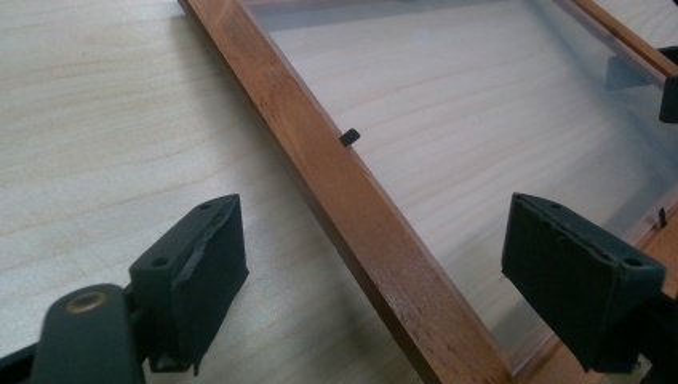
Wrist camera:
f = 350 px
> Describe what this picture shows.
Two dark gripper fingers are open above a brown wooden frame with a clear panel, lying on a pale wood-grain surface.
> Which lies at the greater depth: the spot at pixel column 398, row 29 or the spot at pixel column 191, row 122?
The spot at pixel column 398, row 29 is further away.
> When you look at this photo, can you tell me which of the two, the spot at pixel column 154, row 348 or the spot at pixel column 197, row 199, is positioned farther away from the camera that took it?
Looks like the spot at pixel column 197, row 199.
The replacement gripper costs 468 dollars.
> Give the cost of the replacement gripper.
468 dollars
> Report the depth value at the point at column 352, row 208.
Roughly 9.3 centimetres from the viewpoint.
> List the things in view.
Wooden frame, clear panel, small black tabs, gripper fingers, pale wood-grain surface.
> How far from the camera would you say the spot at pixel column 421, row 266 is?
Looks like 9.2 centimetres.
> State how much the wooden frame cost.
Can't tell from the photo.
